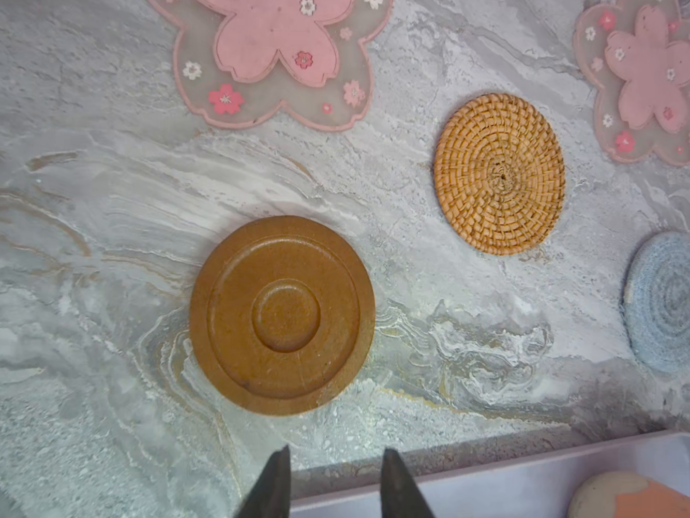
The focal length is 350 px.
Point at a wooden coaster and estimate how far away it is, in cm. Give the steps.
Position in the image: (283, 296)
Endpoints: (190, 315), (374, 315)
Span in the image = 374 - 190 = 184 px
True span ≈ 10.8 cm
Distance = focal length × true span / span in the image = 350 × 10.8 / 184 = 20.5 cm
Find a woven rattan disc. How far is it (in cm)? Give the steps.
Position in the image: (500, 159)
Endpoints: (473, 100), (526, 249)
Span in the image = √((526 - 473)² + (249 - 100)²) = 158 px
True span ≈ 10.6 cm
Distance = focal length × true span / span in the image = 350 × 10.6 / 158 = 23.5 cm
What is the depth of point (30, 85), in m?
0.183
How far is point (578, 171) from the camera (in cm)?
27.3
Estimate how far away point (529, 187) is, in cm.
25.5
